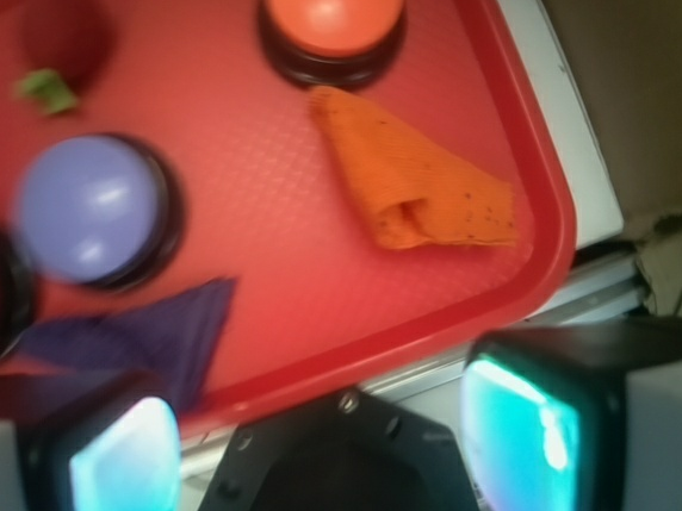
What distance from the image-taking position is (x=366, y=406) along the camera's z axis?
217 millimetres

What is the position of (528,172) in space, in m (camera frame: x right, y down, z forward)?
(0.112, -0.050, 0.235)

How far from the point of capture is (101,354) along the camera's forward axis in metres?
0.198

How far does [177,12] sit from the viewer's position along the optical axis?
0.225 metres

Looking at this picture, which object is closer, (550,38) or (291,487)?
(291,487)

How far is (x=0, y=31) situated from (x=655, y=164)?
1.334 ft

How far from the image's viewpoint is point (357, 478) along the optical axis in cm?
18.5

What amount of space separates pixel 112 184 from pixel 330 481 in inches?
7.05

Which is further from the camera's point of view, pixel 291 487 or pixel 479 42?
pixel 479 42

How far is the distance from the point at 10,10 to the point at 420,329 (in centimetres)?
32.6

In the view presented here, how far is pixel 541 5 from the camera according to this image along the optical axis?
250 mm

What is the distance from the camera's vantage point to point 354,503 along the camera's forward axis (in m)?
0.168

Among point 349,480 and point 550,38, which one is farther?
point 550,38

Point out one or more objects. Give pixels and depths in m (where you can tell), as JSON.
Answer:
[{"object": "orange button", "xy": [333, 11], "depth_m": 0.200}, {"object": "orange rag", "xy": [421, 180]}]

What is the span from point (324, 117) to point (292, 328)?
11.9 centimetres

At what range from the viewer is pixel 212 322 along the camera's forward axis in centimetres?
21.6

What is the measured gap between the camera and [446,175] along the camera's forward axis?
202mm

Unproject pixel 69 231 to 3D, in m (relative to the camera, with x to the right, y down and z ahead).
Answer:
(-0.135, -0.012, 0.185)
